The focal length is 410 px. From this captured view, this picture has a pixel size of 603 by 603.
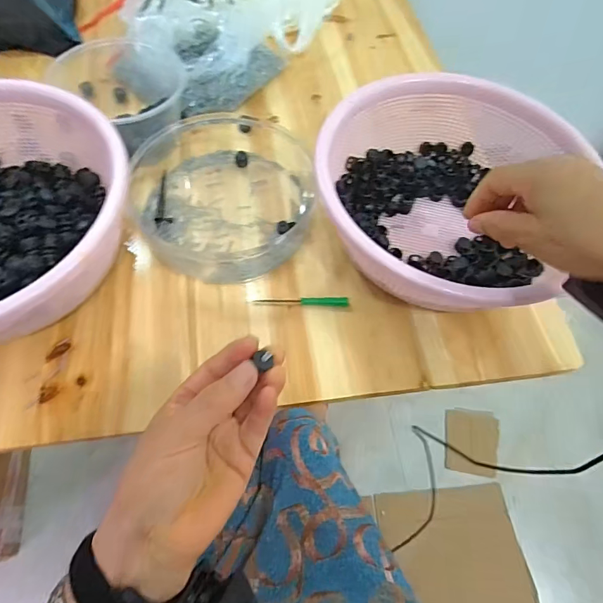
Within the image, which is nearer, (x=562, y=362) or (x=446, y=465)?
(x=562, y=362)

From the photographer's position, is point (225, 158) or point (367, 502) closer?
point (225, 158)

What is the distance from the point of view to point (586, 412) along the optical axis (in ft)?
3.534

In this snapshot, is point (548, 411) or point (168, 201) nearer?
point (168, 201)

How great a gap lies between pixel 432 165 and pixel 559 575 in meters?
1.251

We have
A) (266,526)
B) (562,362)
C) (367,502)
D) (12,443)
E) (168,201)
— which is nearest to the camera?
(12,443)

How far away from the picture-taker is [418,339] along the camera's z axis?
16.22 inches

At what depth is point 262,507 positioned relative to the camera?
0.571 m

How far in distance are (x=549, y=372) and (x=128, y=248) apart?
45.3cm

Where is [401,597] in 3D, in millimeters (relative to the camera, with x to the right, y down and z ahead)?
(116, 344, 473)

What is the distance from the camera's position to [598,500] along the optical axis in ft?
3.353

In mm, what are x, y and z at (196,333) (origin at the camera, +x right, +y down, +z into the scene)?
(-104, 32, 404)

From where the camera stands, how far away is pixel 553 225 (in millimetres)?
253

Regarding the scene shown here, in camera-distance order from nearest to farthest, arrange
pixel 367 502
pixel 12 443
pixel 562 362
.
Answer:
1. pixel 12 443
2. pixel 562 362
3. pixel 367 502

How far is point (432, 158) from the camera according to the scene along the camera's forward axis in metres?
0.508

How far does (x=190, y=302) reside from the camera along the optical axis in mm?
420

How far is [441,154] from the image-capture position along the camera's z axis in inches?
19.93

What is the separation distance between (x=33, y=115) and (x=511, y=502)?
1.384 meters

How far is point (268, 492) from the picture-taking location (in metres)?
0.591

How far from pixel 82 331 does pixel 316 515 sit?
1.245ft

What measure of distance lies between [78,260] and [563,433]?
4.252ft

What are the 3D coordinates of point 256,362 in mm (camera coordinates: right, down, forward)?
(-28, 38, 252)

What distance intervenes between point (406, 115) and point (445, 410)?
0.902 m
